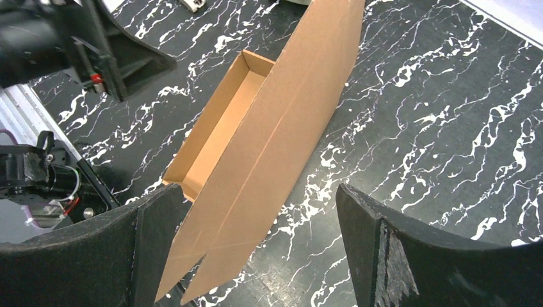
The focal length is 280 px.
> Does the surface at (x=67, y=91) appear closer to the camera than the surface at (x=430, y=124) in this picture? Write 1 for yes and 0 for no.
0
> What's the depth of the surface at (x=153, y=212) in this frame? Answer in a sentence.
The surface at (x=153, y=212) sits 11.4 centimeters from the camera.
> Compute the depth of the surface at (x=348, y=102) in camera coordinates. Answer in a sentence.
The z-distance from the camera to the surface at (x=348, y=102) is 48.5 centimeters.
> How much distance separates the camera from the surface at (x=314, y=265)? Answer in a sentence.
The surface at (x=314, y=265) has a depth from the camera of 43.5 centimeters.
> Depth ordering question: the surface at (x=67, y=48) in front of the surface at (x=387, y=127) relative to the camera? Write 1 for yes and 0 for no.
1
